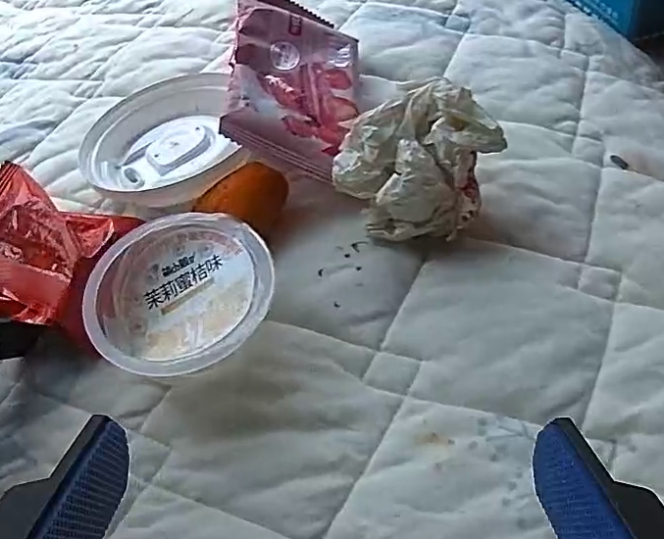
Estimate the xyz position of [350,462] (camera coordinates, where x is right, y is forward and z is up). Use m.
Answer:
(0.006, 0.195, -0.064)

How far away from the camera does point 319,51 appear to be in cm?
29.6

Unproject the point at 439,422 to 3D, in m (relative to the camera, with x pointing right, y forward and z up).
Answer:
(0.037, 0.200, -0.052)

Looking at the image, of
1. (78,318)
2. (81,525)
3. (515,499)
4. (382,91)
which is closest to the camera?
(81,525)

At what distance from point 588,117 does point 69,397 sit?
27.5 cm

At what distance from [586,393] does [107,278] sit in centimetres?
17.8

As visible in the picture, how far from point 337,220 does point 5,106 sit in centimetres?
25.2

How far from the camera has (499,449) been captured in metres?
0.191

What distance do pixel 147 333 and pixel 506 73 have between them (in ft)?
0.747

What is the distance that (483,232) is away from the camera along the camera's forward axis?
24.6 cm

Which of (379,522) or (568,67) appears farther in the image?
(568,67)

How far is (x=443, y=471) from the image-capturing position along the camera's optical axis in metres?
0.189

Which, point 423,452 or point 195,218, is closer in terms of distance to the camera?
point 423,452

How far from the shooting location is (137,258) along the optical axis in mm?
220

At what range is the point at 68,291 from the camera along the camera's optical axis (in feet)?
0.697

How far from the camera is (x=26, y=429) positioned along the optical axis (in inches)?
8.29

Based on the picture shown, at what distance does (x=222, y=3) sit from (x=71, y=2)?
0.482 feet

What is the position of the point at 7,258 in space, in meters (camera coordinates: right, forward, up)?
(-0.133, 0.223, 0.004)

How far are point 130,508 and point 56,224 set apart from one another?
0.386 ft

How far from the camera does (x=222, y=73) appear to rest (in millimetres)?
303

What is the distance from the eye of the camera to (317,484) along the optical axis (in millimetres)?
191

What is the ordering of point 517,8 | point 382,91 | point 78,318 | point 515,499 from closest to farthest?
point 515,499 → point 78,318 → point 382,91 → point 517,8

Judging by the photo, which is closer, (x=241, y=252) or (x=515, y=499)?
(x=515, y=499)
